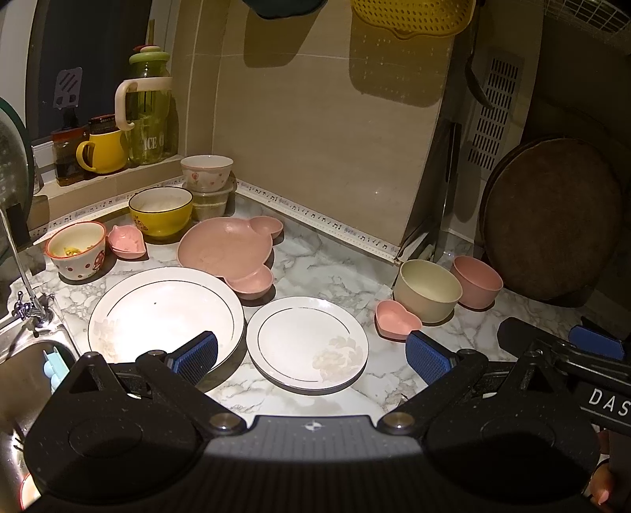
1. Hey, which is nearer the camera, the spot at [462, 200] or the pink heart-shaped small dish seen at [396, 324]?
the pink heart-shaped small dish seen at [396, 324]
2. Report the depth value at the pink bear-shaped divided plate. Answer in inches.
approximately 21.4 inches
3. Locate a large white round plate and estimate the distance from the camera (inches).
[163, 311], 15.0 inches
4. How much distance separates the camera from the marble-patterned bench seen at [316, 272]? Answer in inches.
approximately 20.7 inches
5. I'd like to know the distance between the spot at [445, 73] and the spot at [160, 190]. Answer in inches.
approximately 22.5 inches
